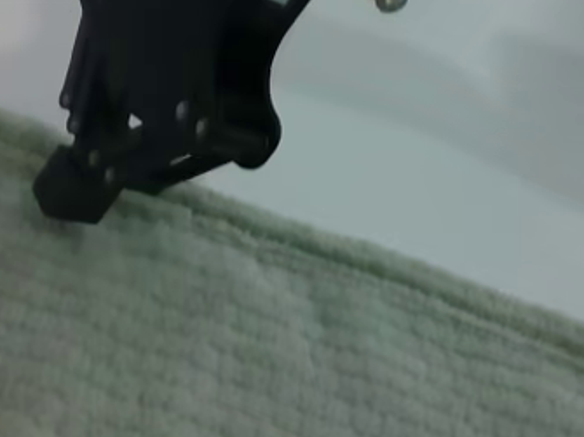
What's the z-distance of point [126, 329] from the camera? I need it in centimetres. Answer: 30.0cm.
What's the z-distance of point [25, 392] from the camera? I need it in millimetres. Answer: 277mm.
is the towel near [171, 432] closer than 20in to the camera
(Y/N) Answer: Y.
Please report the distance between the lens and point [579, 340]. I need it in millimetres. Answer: 345mm.
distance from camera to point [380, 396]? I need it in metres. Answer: 0.310m.
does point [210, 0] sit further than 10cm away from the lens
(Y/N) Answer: Y.
